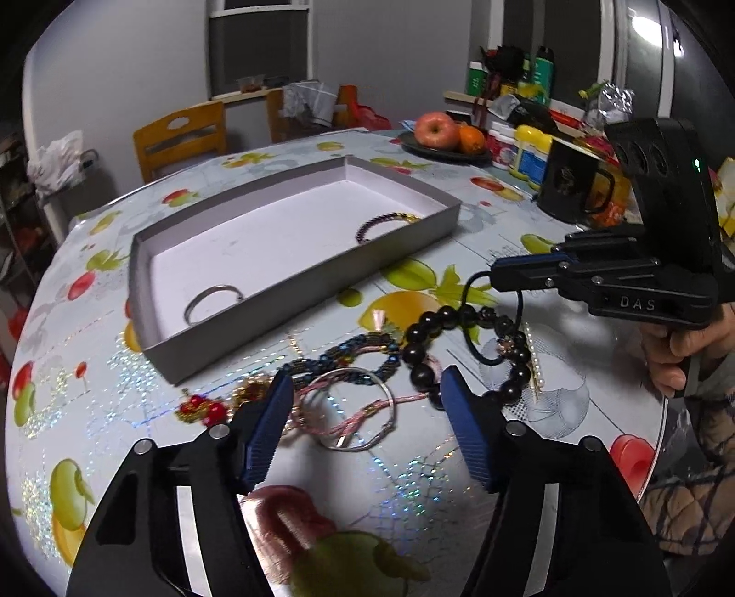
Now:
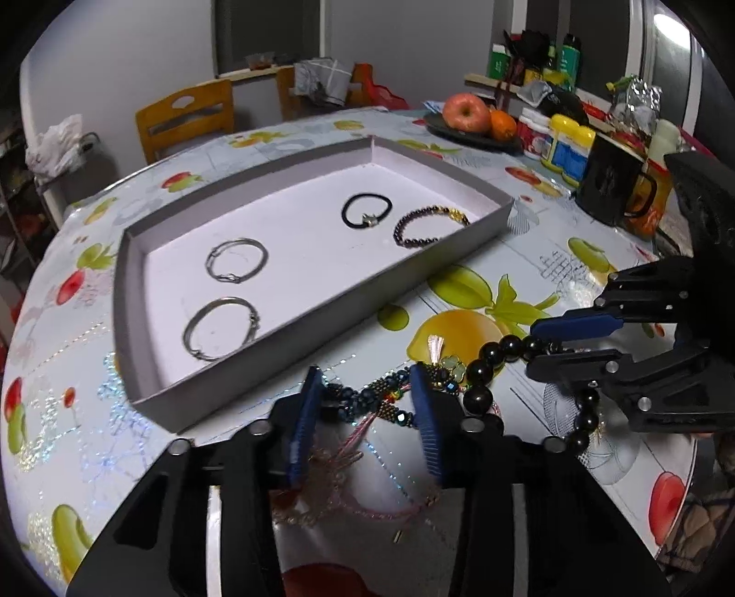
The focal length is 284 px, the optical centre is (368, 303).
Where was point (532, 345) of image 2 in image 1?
[465, 313]
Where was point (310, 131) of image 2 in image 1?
[295, 152]
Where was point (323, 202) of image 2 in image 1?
[302, 213]
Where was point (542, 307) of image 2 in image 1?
[483, 289]
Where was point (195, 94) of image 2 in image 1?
[189, 116]
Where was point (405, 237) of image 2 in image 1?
[366, 237]
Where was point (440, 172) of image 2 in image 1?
[401, 184]
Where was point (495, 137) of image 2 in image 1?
[464, 151]
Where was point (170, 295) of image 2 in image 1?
[173, 286]
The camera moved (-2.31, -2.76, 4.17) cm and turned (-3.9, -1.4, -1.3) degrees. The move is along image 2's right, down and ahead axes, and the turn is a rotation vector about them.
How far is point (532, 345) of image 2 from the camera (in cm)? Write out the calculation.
In image 1: (465, 313)
Lens distortion: too large to triangulate
Depth ≈ 14.1 cm
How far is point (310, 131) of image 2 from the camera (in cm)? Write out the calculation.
In image 1: (295, 152)
Lens distortion: too large to triangulate
Depth ≈ 45.5 cm
